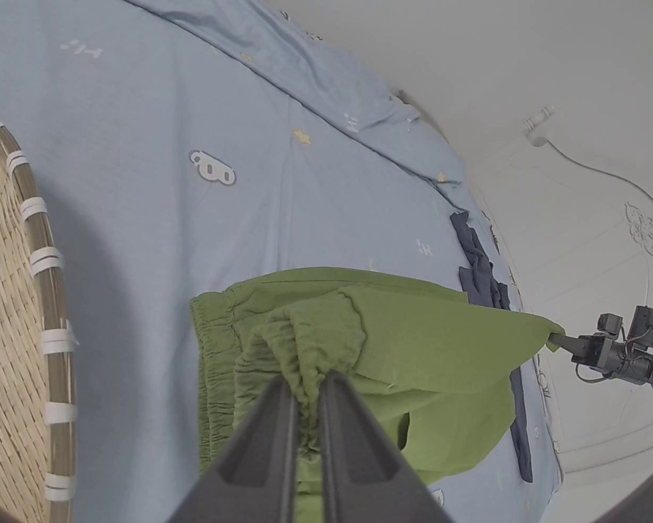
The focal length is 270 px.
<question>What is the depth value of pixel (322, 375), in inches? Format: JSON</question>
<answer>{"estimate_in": 3.5}</answer>
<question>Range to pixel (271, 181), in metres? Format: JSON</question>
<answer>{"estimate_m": 0.306}</answer>
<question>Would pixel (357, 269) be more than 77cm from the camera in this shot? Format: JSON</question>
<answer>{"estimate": false}</answer>
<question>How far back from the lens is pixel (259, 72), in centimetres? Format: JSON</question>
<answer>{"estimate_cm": 40.2}</answer>
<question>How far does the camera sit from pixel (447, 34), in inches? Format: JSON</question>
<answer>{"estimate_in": 43.5}</answer>
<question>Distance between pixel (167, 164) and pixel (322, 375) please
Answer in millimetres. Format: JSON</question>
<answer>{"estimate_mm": 230}</answer>
